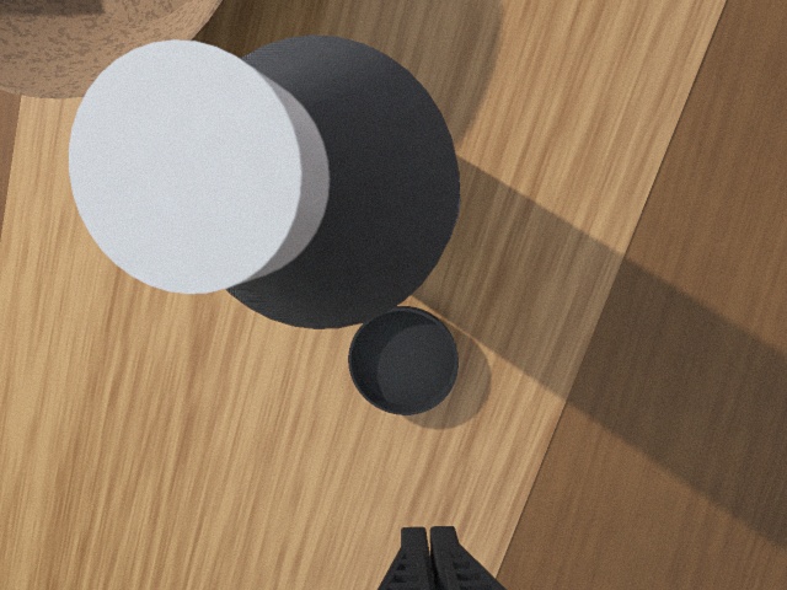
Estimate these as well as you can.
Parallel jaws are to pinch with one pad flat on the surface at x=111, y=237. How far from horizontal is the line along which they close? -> ~90 deg
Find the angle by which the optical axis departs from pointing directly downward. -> ~12 deg
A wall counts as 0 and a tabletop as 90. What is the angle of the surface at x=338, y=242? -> ~28 deg
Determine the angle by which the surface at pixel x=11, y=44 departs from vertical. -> ~38 deg
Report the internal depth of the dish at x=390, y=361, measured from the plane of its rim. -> ~0.9 centimetres
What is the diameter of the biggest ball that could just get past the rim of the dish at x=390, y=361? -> ~5.0 centimetres
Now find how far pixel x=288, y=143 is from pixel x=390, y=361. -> ~20.2 centimetres
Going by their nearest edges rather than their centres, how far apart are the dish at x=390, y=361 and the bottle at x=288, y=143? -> ~1.8 centimetres
